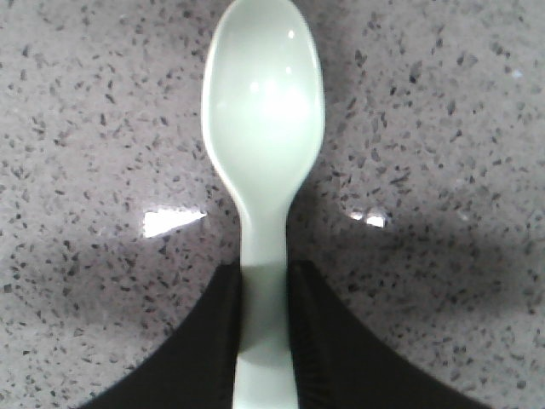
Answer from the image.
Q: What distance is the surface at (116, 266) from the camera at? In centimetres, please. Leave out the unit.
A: 13.0
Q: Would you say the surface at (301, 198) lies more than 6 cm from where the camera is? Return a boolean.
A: True
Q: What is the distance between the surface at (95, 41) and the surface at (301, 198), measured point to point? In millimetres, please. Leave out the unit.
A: 74
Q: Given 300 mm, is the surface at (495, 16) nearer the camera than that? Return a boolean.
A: True
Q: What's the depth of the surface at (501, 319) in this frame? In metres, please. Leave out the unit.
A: 0.129
